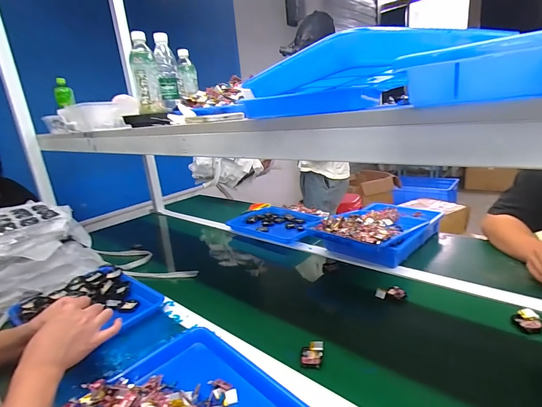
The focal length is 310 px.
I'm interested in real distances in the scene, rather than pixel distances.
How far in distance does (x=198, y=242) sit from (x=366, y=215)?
0.984 meters

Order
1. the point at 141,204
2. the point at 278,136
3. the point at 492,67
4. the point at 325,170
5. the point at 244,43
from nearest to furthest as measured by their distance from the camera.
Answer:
the point at 492,67, the point at 278,136, the point at 325,170, the point at 141,204, the point at 244,43

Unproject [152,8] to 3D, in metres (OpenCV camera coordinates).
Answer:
(-0.527, -0.862, 1.394)

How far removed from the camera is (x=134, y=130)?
0.685 metres

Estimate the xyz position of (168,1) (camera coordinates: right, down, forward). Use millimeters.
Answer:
(-494, -973, 1513)

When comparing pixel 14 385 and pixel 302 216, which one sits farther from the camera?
pixel 302 216

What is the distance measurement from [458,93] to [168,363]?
0.583 metres

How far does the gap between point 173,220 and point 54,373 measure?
3.648 feet

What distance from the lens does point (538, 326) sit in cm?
56.1

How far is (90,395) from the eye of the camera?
479 mm

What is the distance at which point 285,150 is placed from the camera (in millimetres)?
421

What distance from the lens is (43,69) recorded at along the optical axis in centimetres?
114.6

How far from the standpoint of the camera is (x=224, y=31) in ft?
6.716

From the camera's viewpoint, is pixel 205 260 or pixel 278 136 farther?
pixel 205 260

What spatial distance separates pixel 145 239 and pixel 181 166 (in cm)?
38.8

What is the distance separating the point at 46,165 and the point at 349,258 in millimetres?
1121

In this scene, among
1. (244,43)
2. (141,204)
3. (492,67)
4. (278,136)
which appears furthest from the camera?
(244,43)

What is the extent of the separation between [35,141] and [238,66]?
4.943 ft

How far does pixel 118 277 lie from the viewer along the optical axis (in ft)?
2.700

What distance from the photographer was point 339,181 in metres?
1.510

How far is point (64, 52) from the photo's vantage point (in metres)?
1.179

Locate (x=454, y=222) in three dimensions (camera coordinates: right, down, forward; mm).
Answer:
(1286, 131, 2205)

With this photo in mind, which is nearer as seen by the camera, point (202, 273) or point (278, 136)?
point (278, 136)
